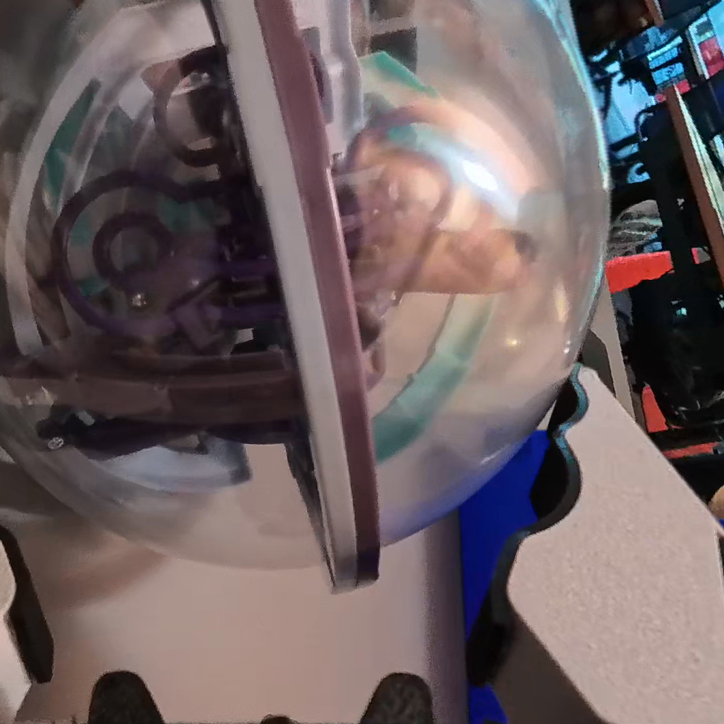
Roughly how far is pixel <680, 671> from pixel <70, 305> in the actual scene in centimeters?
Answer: 9 cm
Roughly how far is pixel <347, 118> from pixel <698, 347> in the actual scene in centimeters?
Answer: 202 cm
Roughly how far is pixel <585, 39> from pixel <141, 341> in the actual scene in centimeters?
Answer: 416 cm
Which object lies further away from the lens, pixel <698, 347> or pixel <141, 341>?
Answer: Pixel <698, 347>
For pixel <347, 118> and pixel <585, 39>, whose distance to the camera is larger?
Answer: Pixel <585, 39>
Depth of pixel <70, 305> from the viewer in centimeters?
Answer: 8 cm
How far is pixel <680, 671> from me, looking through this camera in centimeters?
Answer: 7 cm
